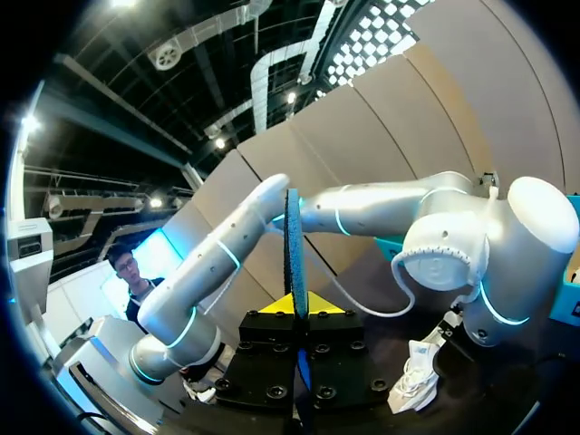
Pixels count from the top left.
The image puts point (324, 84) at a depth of 16.8 feet.
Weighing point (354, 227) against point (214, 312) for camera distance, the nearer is point (354, 227).
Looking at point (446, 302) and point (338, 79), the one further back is point (338, 79).
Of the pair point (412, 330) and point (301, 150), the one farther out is point (301, 150).
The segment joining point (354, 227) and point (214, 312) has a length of 7.1 feet.
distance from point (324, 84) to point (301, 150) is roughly 16.9 feet
